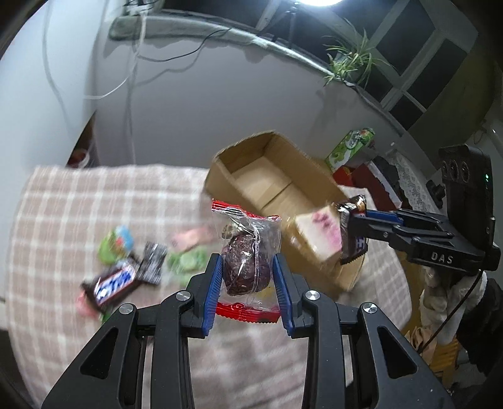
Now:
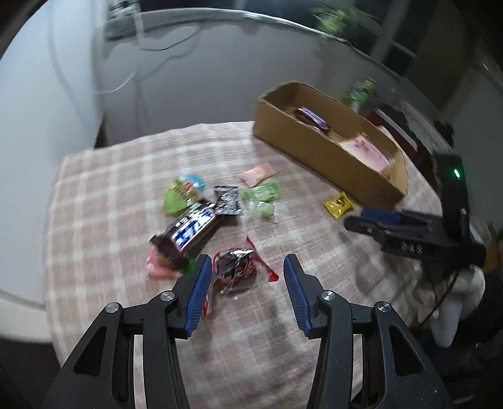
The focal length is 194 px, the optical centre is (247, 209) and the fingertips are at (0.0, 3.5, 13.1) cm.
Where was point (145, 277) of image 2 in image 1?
[76, 310]
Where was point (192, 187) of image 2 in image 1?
[121, 246]
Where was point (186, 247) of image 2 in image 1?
[104, 302]
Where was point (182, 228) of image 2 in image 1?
[104, 284]
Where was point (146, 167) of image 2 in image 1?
[95, 206]
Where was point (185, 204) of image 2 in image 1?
[113, 257]
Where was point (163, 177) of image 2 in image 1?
[106, 222]
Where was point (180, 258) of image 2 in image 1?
[99, 308]
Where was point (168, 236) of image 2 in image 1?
[92, 287]
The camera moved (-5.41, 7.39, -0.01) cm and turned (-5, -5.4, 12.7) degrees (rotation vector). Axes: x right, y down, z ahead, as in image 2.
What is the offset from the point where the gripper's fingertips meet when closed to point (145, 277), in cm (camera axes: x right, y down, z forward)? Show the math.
Match in image 1: (76, 310)
Lens distortion: too large to triangulate
Depth ≈ 15.5 cm
Right of the camera ≈ -9.6 cm
Down from the camera ≈ 6.4 cm
Offset = (right, down, depth) − fingertips = (-9.6, 6.4, 15.5) − (0.0, 3.5, 13.1) = (-9.6, 2.9, 2.4) cm
Would the fingertips close on that exact spot? no
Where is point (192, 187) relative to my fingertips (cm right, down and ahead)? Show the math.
Match in image 1: (121, 246)
Lens distortion: too large to triangulate
Depth ≈ 19.7 cm
Right of the camera ≈ -5.8 cm
Down from the camera ≈ -2.2 cm
Offset = (right, down, depth) − fingertips = (-5.8, -2.2, 19.7) − (0.0, 3.5, 13.1) = (-5.8, -5.7, 6.6) cm
Would the fingertips close on that exact spot? no
